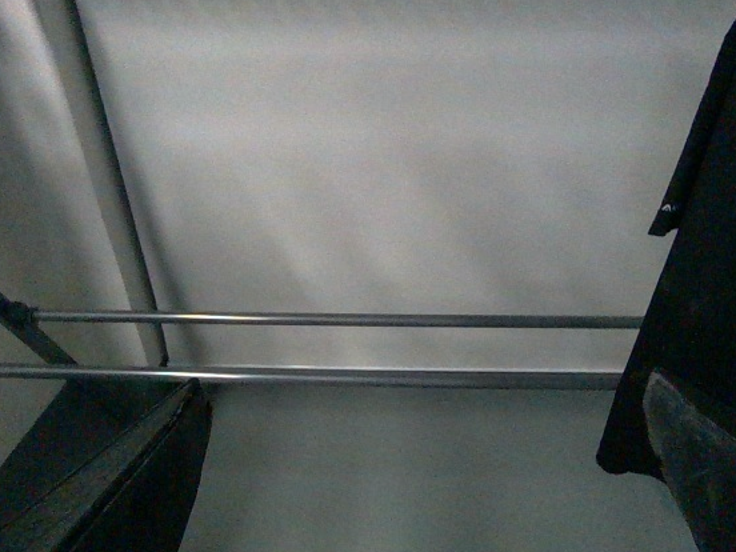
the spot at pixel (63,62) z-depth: 106.6 centimeters
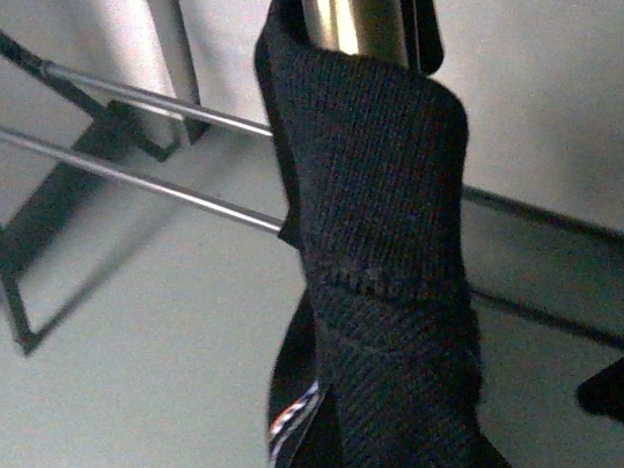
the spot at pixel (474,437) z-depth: 6.7 centimeters
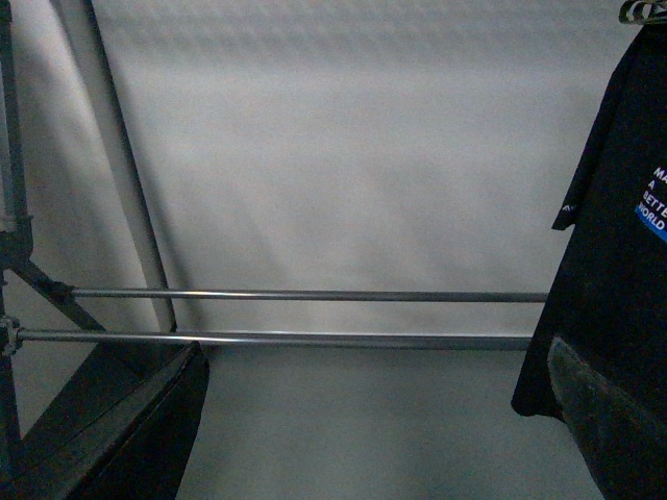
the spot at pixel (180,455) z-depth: 8.7 centimeters
